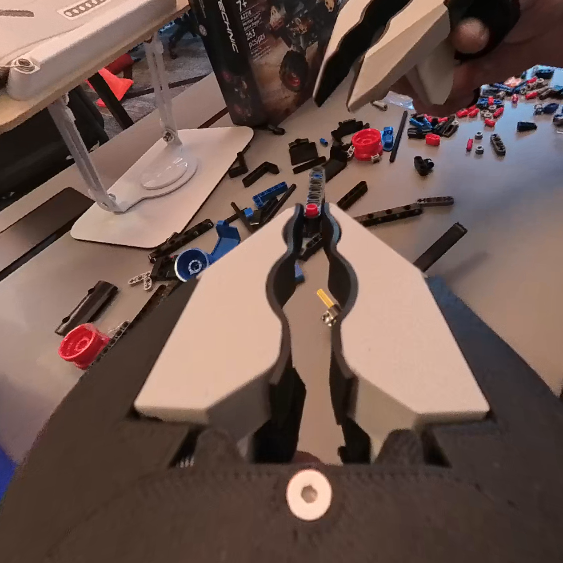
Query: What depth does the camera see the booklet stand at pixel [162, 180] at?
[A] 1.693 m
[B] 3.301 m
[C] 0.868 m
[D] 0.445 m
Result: D
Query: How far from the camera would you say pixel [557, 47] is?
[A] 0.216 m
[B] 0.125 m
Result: A
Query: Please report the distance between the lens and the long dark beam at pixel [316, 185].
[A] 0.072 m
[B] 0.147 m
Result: B
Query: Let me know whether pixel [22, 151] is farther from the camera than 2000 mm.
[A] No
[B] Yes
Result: A
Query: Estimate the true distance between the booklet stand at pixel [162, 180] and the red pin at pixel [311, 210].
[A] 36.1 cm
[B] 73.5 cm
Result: A
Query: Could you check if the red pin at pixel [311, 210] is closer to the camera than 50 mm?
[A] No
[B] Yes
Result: A
